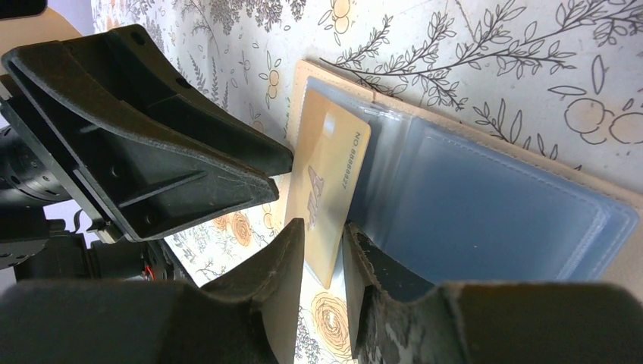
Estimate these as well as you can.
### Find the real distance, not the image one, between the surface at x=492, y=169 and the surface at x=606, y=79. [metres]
~0.037 metres

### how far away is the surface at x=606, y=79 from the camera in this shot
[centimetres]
8.5 centimetres, roughly.

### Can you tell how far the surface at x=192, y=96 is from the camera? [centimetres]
About 17.9 centimetres from the camera.

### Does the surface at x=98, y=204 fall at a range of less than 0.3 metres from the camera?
yes

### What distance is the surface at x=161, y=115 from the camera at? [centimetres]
Roughly 17.9 centimetres.

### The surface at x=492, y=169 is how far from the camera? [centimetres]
Somewhere near 10.6 centimetres.

